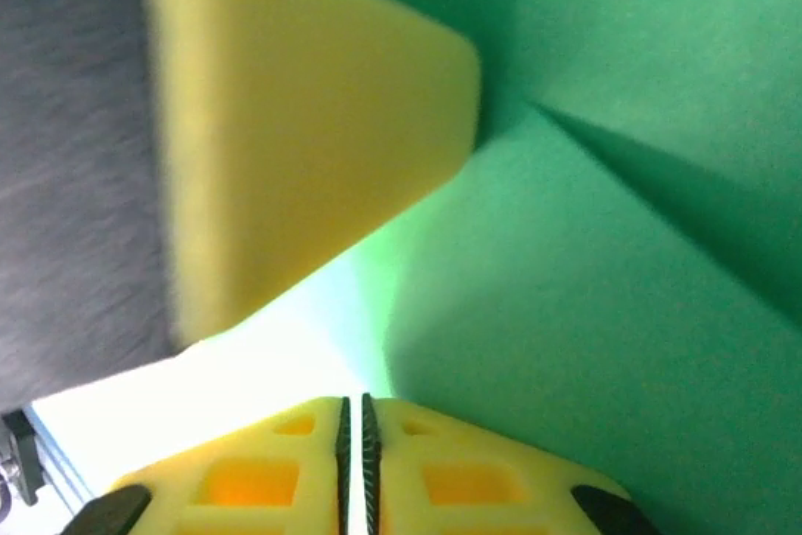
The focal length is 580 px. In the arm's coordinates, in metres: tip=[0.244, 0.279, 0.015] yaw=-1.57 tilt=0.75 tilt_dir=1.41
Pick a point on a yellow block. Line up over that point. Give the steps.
Yellow block: pixel (319, 105)
Where the gripper would land: (387, 401)
Gap right in the picture ~ 0.016 m (measured parallel to the ground, though from here the point appears left of the landing spot)
Gap up in the picture ~ 0.057 m
Picture right, in the arm's axes = (cos(yaw), sin(yaw)) = (cos(-1.57), sin(-1.57)) = (0.001, -1.000)
Picture up, in the arm's axes = (-sin(yaw), cos(yaw)) = (1.000, 0.001)
Move = gap right * picture right + gap up * picture up = 0.016 * (0.001, -1.000) + 0.057 * (1.000, 0.001) = (0.057, -0.016) m
New position = tip + move = (0.244, 0.279) + (0.057, -0.016) = (0.301, 0.263) m
Distance to move = sqrt(0.057**2 + (-0.016)**2) = 0.059 m
Lined up already (within 0.02 m)? 0.059 >= 0.02, so no
